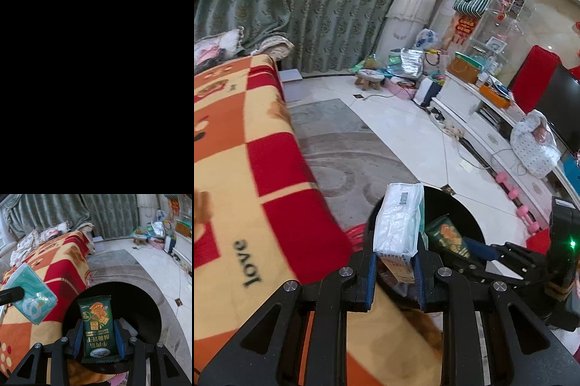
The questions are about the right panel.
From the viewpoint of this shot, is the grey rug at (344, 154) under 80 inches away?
Yes
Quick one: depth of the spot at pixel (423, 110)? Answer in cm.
161.6 centimetres
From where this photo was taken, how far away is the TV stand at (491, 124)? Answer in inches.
48.8 inches
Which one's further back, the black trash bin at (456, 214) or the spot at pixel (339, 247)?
The black trash bin at (456, 214)
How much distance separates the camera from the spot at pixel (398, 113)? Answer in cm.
144.3 centimetres
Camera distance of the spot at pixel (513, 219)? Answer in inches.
43.0 inches
